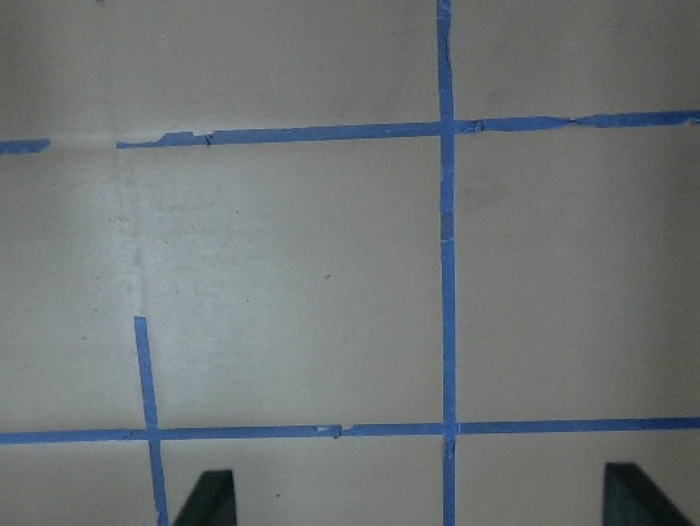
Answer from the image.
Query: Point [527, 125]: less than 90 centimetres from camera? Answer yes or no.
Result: yes
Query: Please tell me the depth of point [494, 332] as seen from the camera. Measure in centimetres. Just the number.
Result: 48.5
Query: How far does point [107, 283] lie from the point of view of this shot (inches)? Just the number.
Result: 19.5
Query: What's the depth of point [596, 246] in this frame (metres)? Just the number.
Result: 0.465
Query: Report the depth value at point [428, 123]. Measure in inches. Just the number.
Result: 17.8
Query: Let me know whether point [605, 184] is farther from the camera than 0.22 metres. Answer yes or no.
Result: yes
